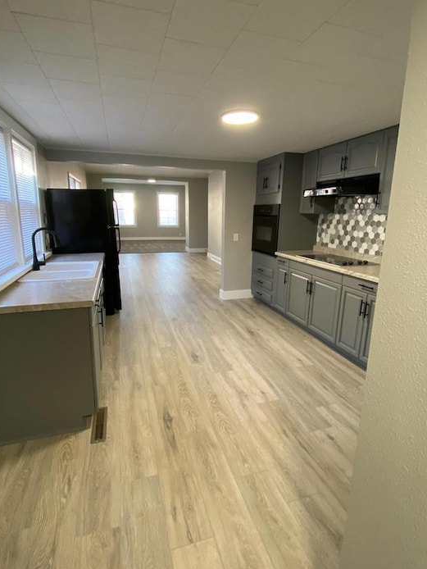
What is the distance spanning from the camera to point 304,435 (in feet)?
6.86

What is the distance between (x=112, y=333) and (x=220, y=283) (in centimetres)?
279

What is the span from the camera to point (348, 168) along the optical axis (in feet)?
10.5

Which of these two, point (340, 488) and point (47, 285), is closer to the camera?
point (340, 488)

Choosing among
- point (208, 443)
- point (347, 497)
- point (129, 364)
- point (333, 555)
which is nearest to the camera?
point (333, 555)

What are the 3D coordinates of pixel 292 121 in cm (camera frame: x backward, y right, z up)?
(-254, 71, 149)

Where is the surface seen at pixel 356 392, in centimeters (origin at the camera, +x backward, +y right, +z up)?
(-260, 125, -94)

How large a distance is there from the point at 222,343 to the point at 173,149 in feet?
8.64

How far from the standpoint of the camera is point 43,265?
2949 millimetres

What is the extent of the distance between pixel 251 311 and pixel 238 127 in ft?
8.70

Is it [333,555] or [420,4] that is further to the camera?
[333,555]

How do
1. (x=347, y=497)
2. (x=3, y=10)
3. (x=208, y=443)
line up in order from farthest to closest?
(x=208, y=443) → (x=347, y=497) → (x=3, y=10)

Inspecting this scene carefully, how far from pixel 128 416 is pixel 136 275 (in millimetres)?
4576

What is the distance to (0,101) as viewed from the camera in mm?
2077

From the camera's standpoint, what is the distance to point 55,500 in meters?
1.55

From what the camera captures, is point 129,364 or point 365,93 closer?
point 365,93

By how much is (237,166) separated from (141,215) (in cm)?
757

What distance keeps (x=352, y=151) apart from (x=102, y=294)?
316 cm

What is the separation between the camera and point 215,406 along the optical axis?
2.35 metres

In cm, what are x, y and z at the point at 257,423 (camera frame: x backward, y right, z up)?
(-218, 32, -102)

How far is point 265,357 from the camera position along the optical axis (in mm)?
3143

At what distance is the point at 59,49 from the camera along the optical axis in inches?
54.8

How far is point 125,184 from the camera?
10573 mm
